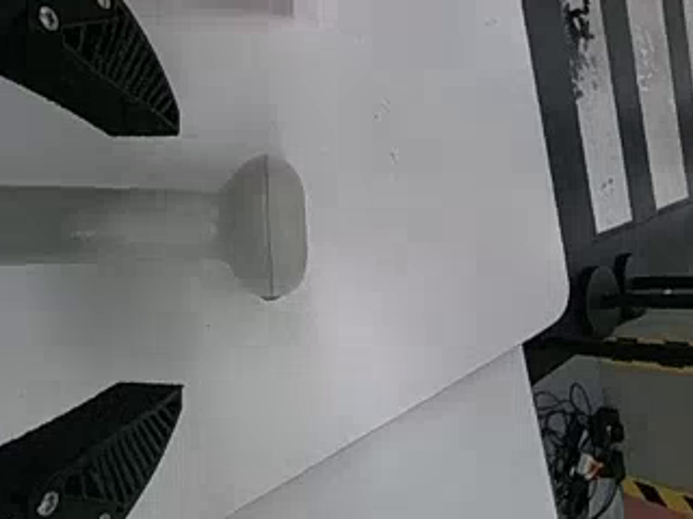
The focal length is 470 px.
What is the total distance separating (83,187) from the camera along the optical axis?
20.3cm

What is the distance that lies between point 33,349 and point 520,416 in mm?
436

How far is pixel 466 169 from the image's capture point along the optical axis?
0.391 meters

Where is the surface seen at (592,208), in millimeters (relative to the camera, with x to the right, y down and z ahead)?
(1112, -231, 2099)

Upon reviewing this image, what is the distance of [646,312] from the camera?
2.358 meters

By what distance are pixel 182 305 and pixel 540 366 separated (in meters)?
1.783

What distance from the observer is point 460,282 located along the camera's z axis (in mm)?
378

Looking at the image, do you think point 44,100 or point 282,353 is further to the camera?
point 282,353

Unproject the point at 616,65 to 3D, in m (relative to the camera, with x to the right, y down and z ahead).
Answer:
(1.361, -0.980, 2.330)

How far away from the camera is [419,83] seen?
36.1cm

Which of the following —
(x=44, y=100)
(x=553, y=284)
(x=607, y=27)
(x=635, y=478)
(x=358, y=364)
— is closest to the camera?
(x=44, y=100)

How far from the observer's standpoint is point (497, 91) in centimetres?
42.2

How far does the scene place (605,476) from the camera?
186.3 cm

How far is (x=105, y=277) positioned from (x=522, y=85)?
0.404m

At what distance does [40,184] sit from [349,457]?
265mm

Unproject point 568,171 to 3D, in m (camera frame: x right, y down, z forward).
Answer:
(0.946, -0.374, 1.980)

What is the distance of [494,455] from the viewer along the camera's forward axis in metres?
0.453

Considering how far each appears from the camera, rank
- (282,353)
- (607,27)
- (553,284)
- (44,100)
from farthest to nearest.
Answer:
(607,27), (553,284), (282,353), (44,100)

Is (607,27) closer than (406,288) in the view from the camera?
No

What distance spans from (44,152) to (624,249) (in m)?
2.554

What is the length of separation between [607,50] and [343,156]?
2530 millimetres

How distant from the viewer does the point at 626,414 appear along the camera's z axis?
6.590ft

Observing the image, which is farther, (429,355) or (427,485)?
(427,485)
